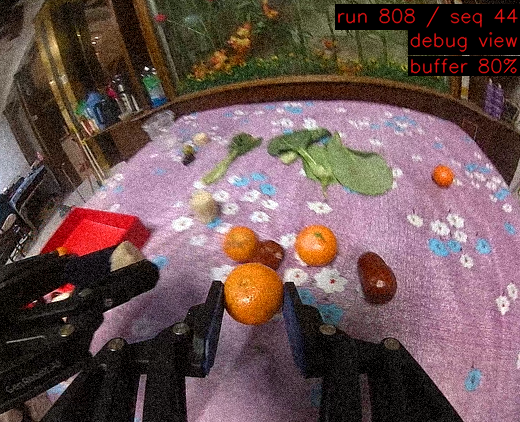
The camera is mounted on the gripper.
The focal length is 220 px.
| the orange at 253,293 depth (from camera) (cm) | 10.1 |
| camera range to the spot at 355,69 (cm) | 92.5 |
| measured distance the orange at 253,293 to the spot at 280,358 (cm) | 7.7 |
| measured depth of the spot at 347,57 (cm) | 91.0 |
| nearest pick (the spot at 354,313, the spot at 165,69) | spot at 354,313 |
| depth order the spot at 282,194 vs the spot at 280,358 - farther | spot at 282,194 |
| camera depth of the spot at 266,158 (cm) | 34.4 |
